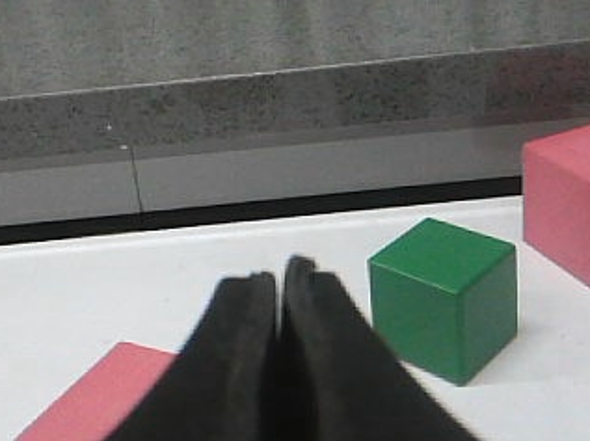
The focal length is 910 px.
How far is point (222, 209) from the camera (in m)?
0.580
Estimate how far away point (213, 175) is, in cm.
56.9
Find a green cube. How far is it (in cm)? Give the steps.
Location: (443, 280)
Edge pixels: (371, 278), (515, 323)
Apparent span = √((515 - 371)² + (323 - 278)²) = 151 px
Physical span ≈ 7.2 cm
Distance from the camera = focal length · physical span / apparent span = 910 · 7.2 / 151 = 43.4 cm
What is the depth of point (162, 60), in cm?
57.2
